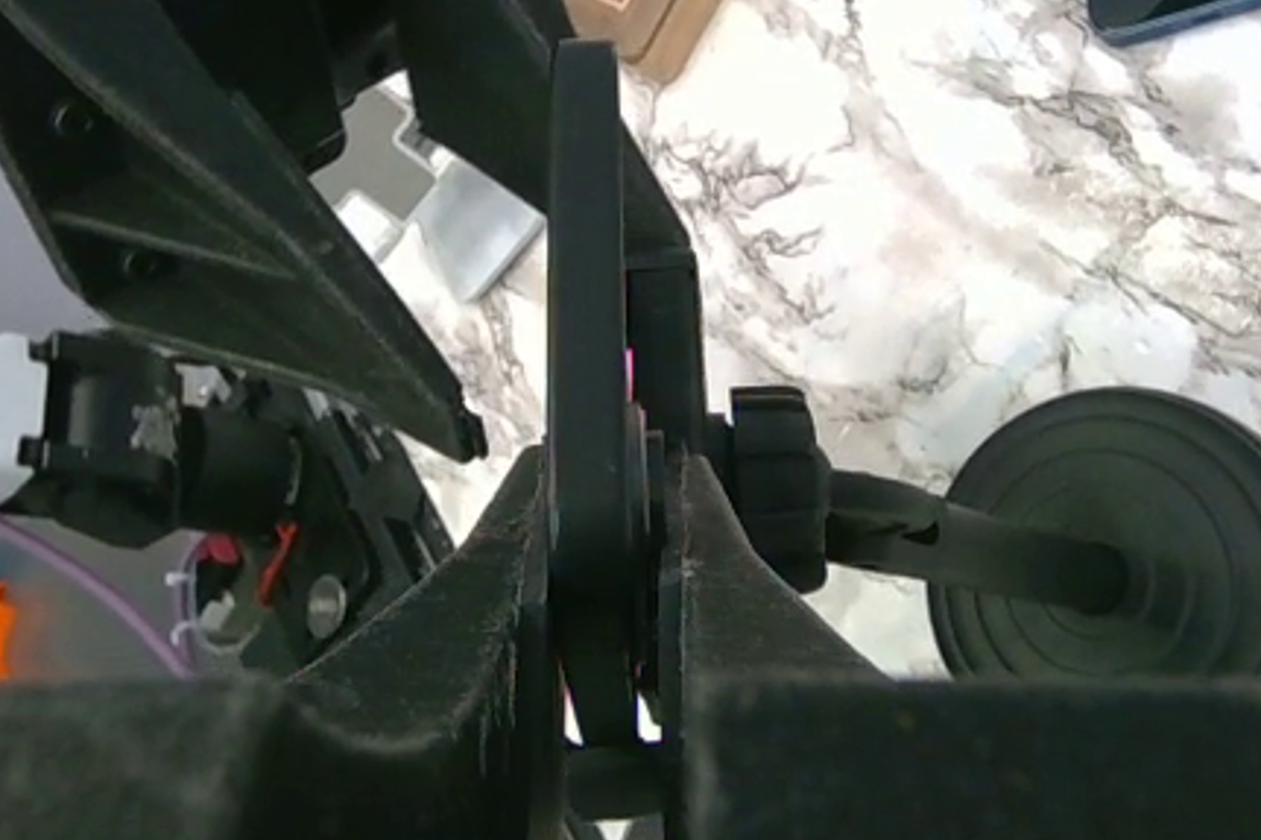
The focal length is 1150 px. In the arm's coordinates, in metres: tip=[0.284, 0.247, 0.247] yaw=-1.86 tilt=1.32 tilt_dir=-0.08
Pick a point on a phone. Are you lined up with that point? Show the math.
Phone: at (583, 259)
Going straight down, the gripper lands at: (1164, 619)
Offset right in the picture: about 0.019 m (as if seen from straight overhead; perspective puts the point's pixel left of the landing spot)
Offset up in the picture: about 0.015 m
Picture right, in the arm's axes = (cos(yaw), sin(yaw)) = (cos(-1.86), sin(-1.86)) = (-0.285, -0.958)
Picture up, in the arm's axes = (-sin(yaw), cos(yaw)) = (0.958, -0.285)
Move = offset right * picture right + offset up * picture up = 0.019 * (-0.285, -0.958) + 0.015 * (0.958, -0.285) = (0.009, -0.022) m
New position = tip + move = (0.284, 0.247) + (0.009, -0.022) = (0.293, 0.225) m
Distance to move = sqrt(0.009^2 + (-0.022)^2) = 0.024 m
Lined up (within 0.02 m)? 0.024 >= 0.02, so no
